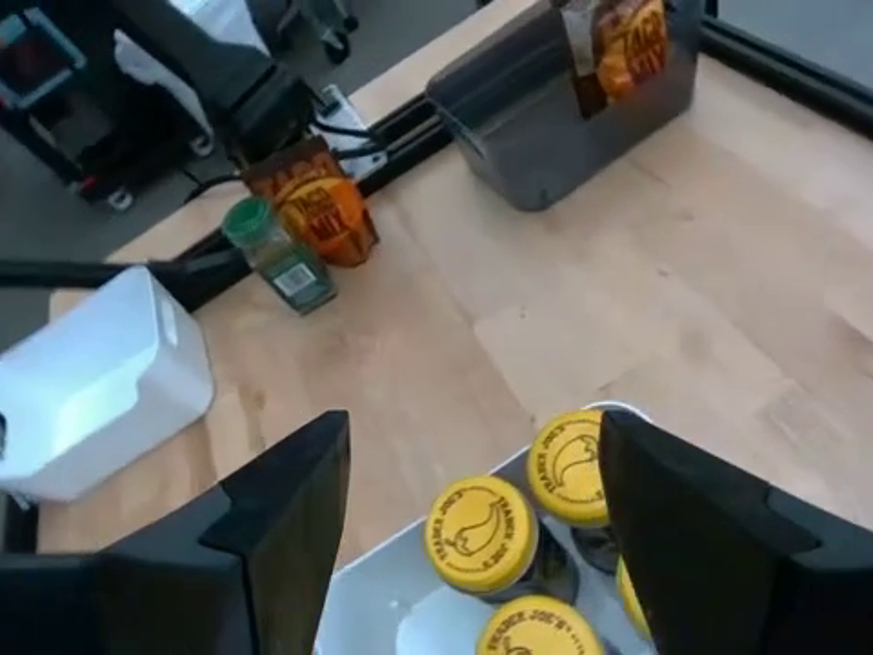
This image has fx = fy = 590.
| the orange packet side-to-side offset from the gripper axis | Right by 14.0 cm |
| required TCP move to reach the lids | Right by 1.6 cm; down by 11.2 cm; forward by 10.7 cm |
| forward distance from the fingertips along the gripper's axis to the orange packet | 37.8 cm |
